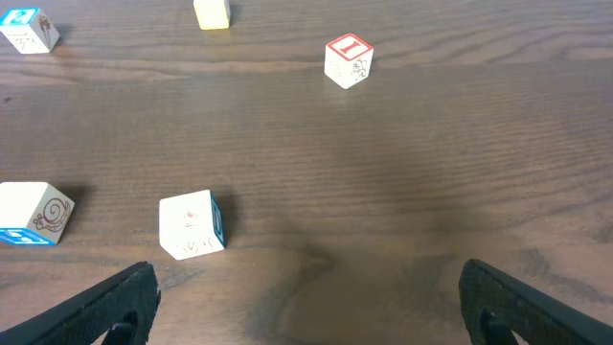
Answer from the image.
axial distance tip to the block near (36, 207):
3.3 in
the block near (36, 207) horizontal side vs hand:
left
